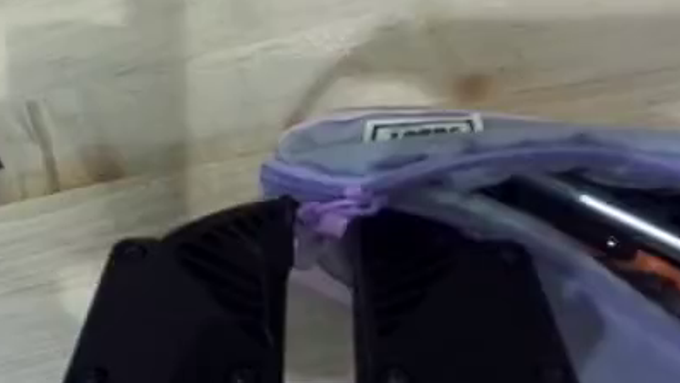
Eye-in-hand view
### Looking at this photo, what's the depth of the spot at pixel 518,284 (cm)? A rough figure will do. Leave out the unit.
14

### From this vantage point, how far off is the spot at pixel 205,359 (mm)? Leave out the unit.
120

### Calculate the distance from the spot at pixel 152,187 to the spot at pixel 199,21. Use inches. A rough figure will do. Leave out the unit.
3

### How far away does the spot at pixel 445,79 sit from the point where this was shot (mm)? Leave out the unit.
258

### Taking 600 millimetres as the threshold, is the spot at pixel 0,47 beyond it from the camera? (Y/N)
N

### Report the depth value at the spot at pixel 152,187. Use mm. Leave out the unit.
285

